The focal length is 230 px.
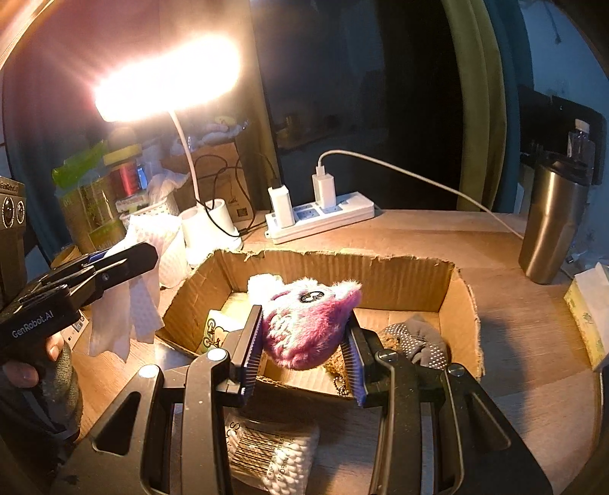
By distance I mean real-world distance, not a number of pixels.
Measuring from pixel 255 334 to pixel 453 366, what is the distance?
81 mm

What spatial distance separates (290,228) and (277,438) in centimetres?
29.9

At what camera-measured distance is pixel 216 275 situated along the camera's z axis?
26.4cm

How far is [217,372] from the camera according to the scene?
0.230 feet

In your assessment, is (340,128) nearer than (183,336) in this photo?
No

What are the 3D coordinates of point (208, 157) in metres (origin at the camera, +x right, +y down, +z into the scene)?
(-0.164, -0.162, 0.370)

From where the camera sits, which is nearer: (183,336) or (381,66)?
(183,336)

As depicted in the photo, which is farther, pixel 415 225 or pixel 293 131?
pixel 293 131

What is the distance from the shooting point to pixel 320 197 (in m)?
0.400

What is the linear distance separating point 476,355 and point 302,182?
616 mm

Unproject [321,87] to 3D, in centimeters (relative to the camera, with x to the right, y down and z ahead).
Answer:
(5.7, -44.8, 53.7)

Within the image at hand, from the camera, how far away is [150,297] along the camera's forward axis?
0.129 m

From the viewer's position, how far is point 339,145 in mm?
626

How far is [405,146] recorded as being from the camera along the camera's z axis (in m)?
0.669

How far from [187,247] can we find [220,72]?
29.2 cm

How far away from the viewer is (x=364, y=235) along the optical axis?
1.197ft

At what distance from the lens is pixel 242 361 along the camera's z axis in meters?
0.076

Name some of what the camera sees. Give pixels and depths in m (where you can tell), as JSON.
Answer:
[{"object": "grey dotted glove", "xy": [419, 339], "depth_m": 0.170}, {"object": "green-printed packet", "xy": [217, 331], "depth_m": 0.196}, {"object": "cloth", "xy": [129, 316], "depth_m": 0.119}, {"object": "steel tumbler", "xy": [552, 225]}, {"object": "tissue pack", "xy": [590, 312]}, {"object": "cotton swab bag", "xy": [274, 457]}]
